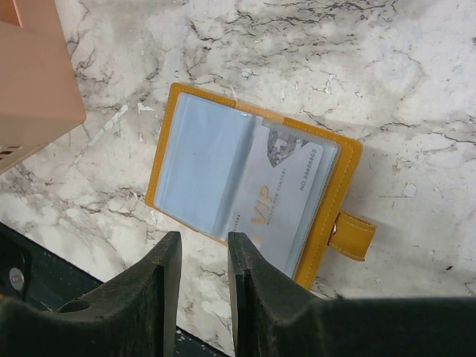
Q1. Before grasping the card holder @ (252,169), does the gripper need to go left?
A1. No.

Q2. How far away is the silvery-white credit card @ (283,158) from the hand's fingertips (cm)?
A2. Something like 9.0 cm.

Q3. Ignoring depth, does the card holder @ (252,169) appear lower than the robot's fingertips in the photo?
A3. No.

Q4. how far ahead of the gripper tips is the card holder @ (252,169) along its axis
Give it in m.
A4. It's 0.081 m.

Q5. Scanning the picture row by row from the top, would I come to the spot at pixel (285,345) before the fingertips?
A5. No.

